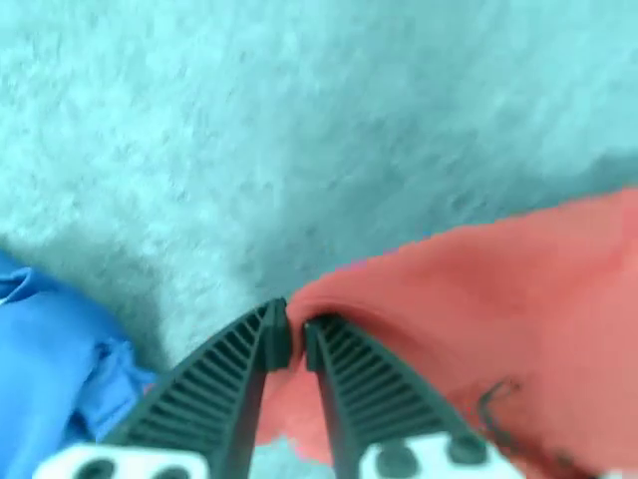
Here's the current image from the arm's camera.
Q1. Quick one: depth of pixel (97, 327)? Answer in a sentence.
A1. The camera is 180 mm from pixel (97, 327).

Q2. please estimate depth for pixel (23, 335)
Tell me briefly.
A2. About 169 mm.

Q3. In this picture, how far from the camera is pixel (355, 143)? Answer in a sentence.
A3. The depth is 180 mm.

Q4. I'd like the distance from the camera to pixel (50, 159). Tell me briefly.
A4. Close to 187 mm.

